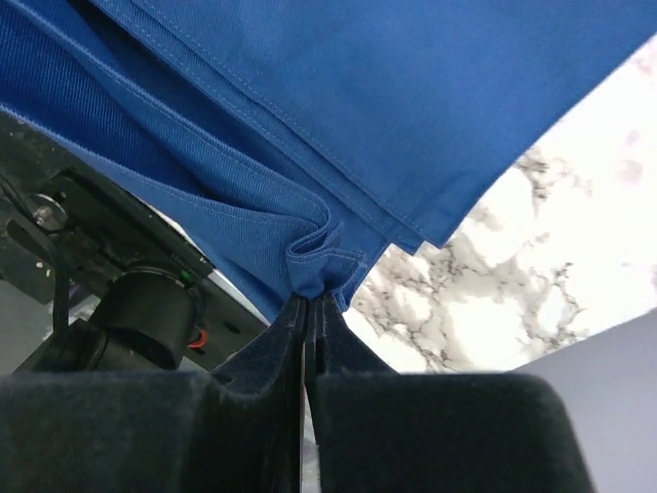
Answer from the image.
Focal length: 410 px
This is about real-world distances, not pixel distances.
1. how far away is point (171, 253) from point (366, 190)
approx 15 cm
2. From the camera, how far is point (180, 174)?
15 cm, roughly.
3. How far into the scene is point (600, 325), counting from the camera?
Somewhere near 33 cm.
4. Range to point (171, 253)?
28 cm, roughly.
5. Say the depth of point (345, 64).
The depth is 19 cm.
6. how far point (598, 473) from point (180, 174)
~36 cm
